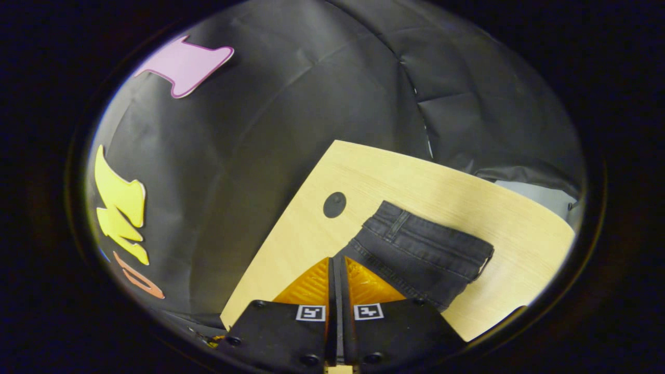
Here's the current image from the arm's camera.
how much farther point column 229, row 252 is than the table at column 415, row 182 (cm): 15.7
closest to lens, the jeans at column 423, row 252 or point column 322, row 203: jeans at column 423, row 252
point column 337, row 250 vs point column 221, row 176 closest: point column 337, row 250
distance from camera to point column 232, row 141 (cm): 28.9
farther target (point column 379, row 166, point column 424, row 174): point column 379, row 166
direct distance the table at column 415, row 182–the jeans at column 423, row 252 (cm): 11.2
